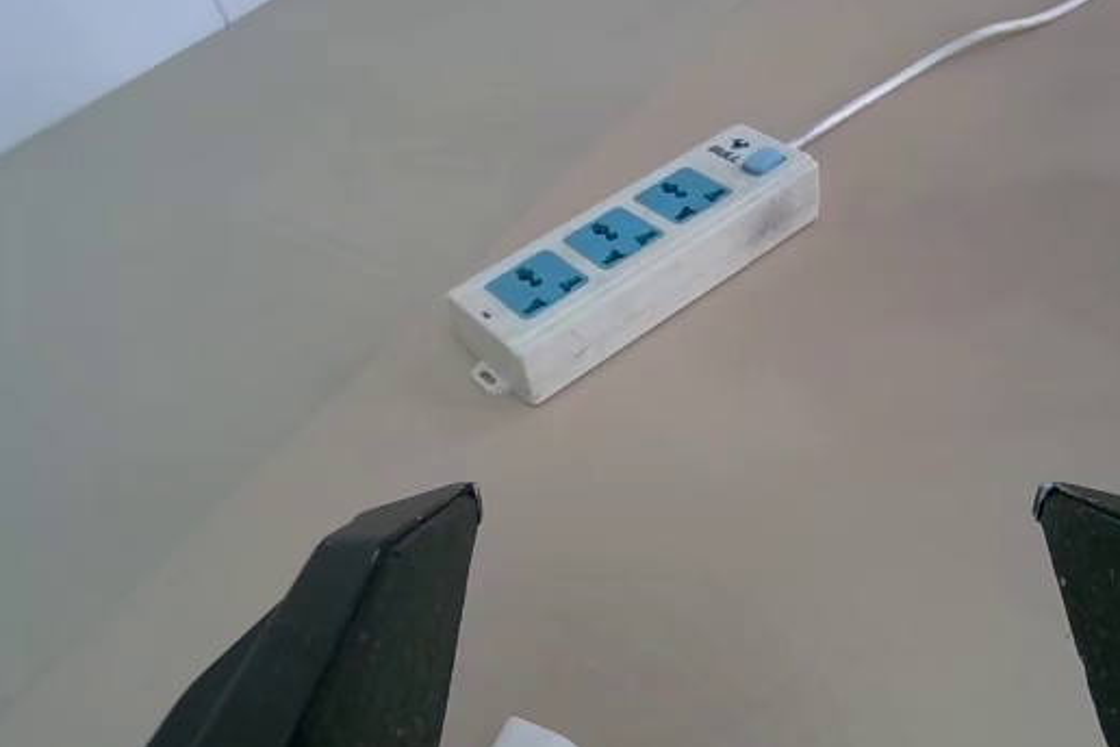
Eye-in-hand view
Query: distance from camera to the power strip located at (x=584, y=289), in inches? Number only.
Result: 13.6
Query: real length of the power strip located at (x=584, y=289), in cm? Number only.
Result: 17.4
